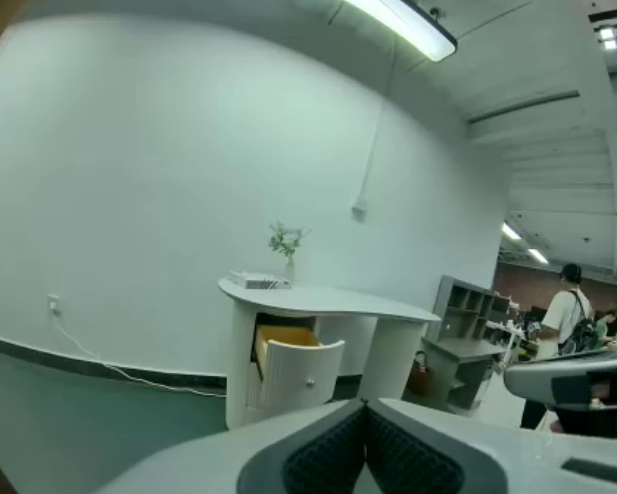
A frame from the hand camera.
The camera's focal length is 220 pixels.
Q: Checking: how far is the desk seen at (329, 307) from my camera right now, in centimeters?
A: Looks like 84.6 cm.
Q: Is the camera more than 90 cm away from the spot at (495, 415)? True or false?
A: true
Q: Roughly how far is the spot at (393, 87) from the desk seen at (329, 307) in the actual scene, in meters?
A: About 1.656 m.
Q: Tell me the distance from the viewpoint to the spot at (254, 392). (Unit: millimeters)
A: Maybe 808 mm.
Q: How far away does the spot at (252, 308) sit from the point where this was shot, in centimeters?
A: Estimated at 82.4 cm.
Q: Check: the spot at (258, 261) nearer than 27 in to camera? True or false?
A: false
